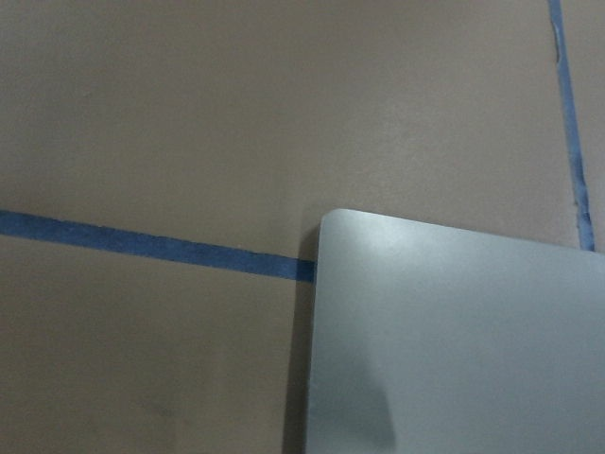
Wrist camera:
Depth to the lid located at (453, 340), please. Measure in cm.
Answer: The camera is 19.7 cm from the lid located at (453, 340).
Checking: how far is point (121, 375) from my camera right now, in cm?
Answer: It's about 16.9 cm away.
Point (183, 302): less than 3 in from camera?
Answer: nope
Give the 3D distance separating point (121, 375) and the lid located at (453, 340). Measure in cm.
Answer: Roughly 14.0 cm in a straight line.
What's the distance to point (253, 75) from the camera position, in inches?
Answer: Approximately 8.7 in.
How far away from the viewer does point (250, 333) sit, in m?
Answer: The camera is 0.185 m from point (250, 333).
